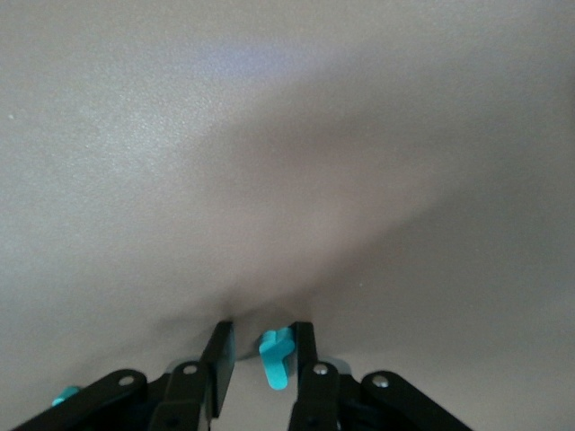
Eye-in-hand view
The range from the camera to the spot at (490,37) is thirteen centimetres.
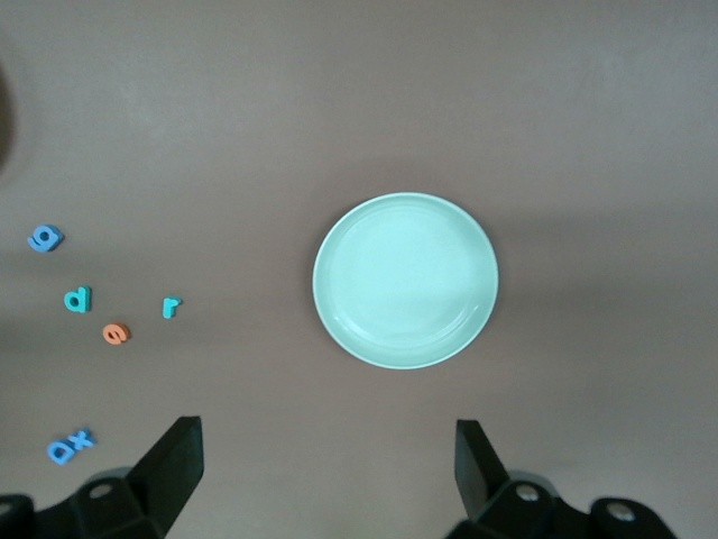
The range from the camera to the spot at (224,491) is fifty-seven centimetres.
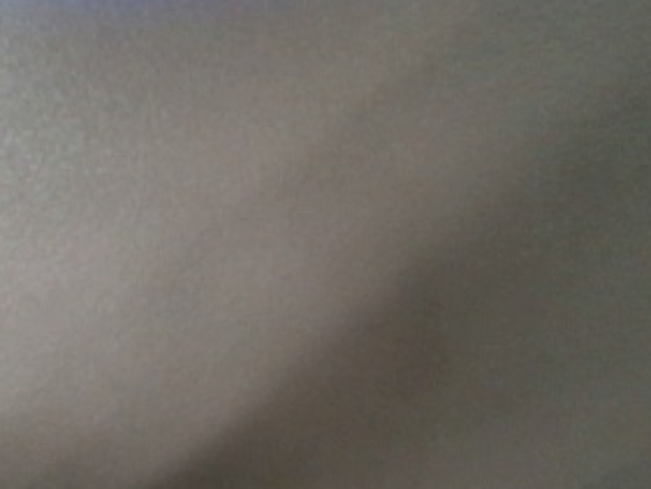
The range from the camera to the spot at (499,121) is thirteen centimetres.
